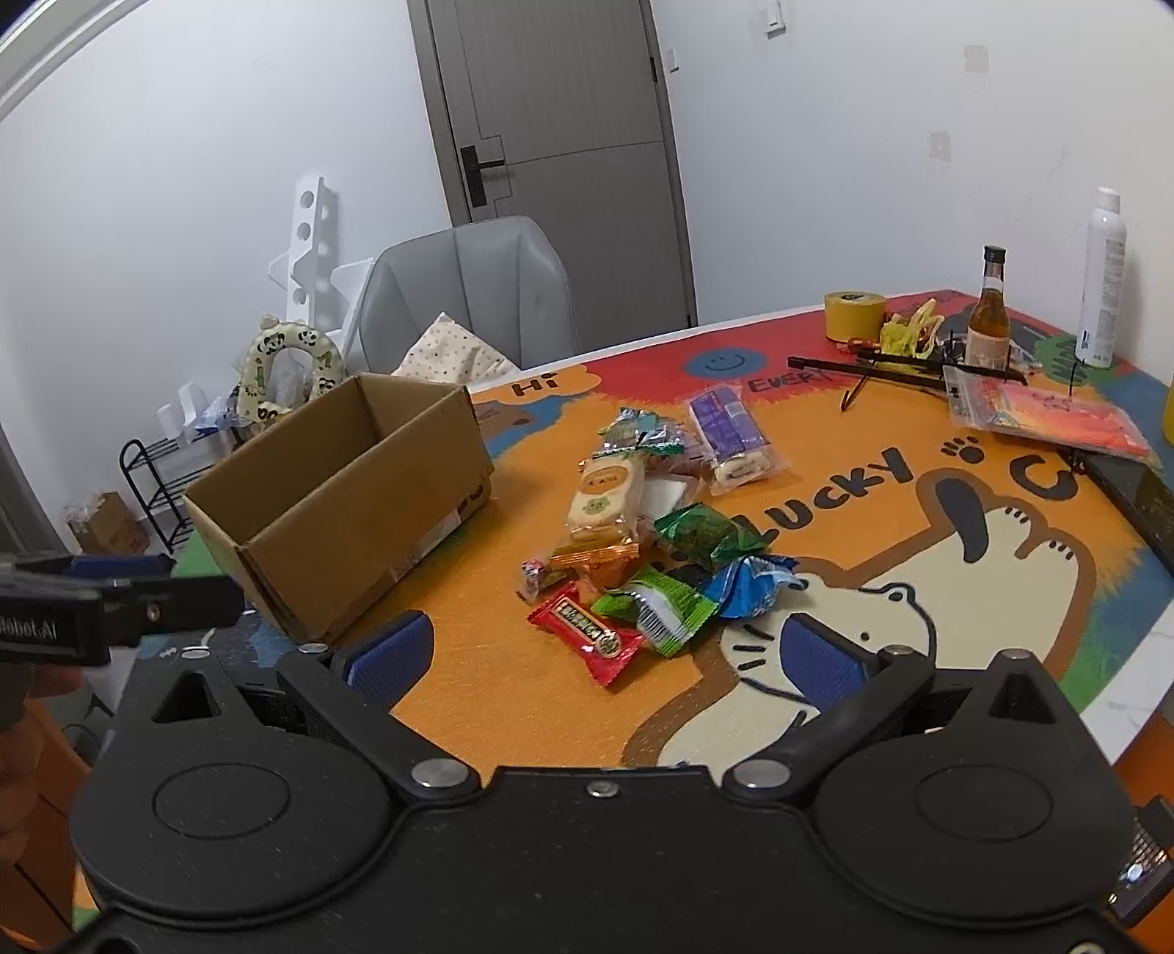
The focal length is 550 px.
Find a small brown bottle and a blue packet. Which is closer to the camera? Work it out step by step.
Small brown bottle: at (987, 316), depth ≈ 45.7 cm
Blue packet: at (756, 588), depth ≈ 29.1 cm
Compare the depths: 29.1 < 45.7
Closer: blue packet
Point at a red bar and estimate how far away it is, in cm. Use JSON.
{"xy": [588, 632], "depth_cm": 28.9}
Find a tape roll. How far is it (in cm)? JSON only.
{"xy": [855, 312], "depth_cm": 58.1}
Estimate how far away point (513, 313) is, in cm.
115.5
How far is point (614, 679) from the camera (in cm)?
28.2
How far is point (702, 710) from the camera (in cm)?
25.6
